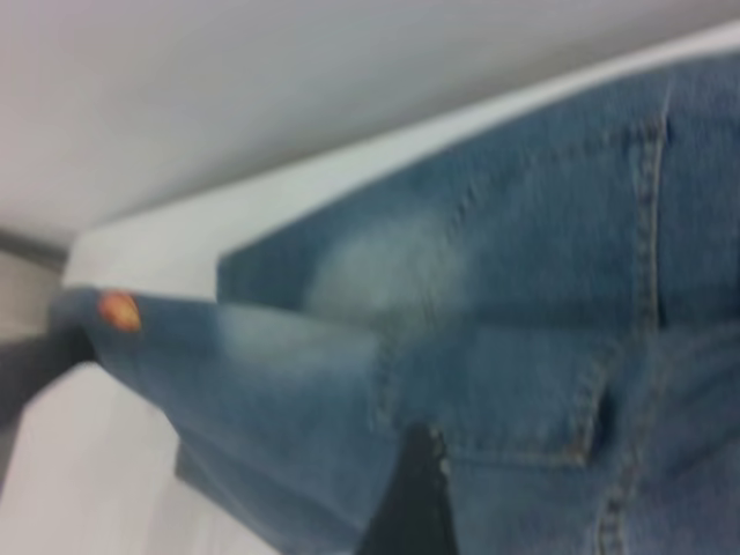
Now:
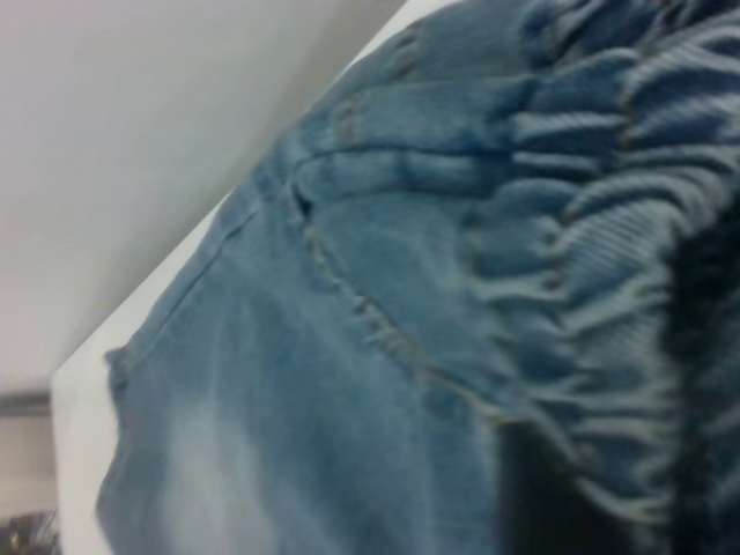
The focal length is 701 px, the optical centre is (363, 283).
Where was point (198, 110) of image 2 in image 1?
[439, 38]
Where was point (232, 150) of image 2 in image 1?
[435, 83]
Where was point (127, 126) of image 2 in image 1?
[373, 29]
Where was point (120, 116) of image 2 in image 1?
[376, 18]
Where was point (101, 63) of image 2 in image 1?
out of view
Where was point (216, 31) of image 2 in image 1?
out of view
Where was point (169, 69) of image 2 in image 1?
out of view
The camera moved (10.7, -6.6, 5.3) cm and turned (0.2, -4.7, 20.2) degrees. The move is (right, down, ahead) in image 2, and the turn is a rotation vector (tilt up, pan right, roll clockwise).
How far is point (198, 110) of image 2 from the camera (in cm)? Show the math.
Match in image 1: (439, 38)
Lens distortion: small
With the camera's turn undone = (439, 38) rotated by (-0.2, 4.7, -20.2) degrees = (407, 18)
Shift in x = 407 - 198 = 209 px
Pixels from centre = 407 - 363 = 44 px
Depth = (focal length * move right - pixels from centre * move ahead) / shift = (701 * 10.7 - 44 * 5.3) / 209 = (7500.7 - 233.2) / 209 = 7267.5 / 209 = 34.8 cm
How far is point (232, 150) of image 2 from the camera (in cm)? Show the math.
Match in image 1: (435, 83)
Lens distortion: small
With the camera's turn undone = (435, 83) rotated by (-0.2, 4.7, -20.2) degrees = (418, 61)
Shift in x = 418 - 232 = 186 px
Pixels from centre = 418 - 363 = 55 px
Depth = (focal length * move right - pixels from centre * move ahead) / shift = (701 * 10.7 - 55 * 5.3) / 186 = (7500.7 - 291.5) / 186 = 7209.2 / 186 = 38.8 cm
